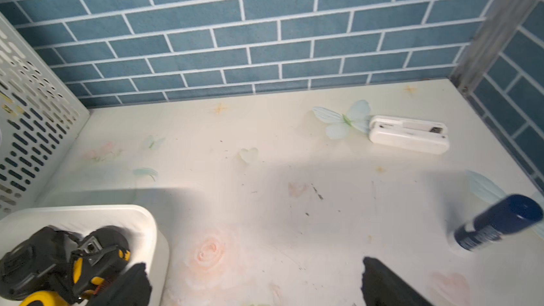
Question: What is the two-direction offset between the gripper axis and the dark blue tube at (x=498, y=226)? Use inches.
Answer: 9.4 inches to the right, 2.8 inches down

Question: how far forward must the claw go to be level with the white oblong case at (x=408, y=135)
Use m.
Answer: approx. 0.246 meters

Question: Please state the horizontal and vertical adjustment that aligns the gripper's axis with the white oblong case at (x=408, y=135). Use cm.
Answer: 24.1 centimeters to the right, 4.9 centimeters down

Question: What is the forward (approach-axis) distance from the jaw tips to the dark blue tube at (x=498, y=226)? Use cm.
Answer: approx. 9.4 centimeters

